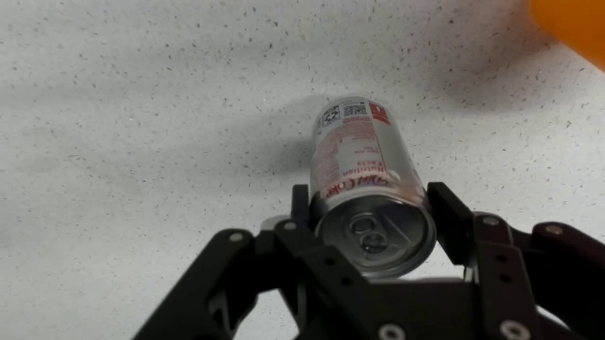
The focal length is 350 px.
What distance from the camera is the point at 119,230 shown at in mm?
327

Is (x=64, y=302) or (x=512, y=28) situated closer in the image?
(x=512, y=28)

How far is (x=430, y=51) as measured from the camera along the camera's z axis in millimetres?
234

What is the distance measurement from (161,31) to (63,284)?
306 millimetres

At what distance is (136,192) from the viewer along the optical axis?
0.30 m

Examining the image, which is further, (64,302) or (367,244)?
(64,302)

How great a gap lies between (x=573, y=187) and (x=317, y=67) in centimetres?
23.8

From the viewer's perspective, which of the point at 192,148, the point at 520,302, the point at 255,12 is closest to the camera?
the point at 520,302

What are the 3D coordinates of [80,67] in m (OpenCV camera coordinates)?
(-0.157, -0.071, 0.242)

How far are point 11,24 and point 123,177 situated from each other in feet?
0.42

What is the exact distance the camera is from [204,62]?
23.9 cm

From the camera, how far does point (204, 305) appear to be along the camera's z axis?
8.7 centimetres

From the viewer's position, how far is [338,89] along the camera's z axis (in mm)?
250

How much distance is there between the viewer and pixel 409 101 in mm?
254

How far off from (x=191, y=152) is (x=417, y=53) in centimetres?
18.5

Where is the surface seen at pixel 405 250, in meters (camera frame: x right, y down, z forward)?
(0.045, 0.036, 0.155)

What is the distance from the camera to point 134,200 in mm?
307

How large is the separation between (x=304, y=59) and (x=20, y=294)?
40.8 centimetres

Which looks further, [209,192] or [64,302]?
[64,302]

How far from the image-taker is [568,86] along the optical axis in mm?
246

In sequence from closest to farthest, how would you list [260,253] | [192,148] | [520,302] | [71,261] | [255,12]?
[520,302]
[260,253]
[255,12]
[192,148]
[71,261]

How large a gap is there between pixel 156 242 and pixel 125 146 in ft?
0.35

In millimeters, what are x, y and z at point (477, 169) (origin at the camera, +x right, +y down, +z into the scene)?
(141, -1, 284)
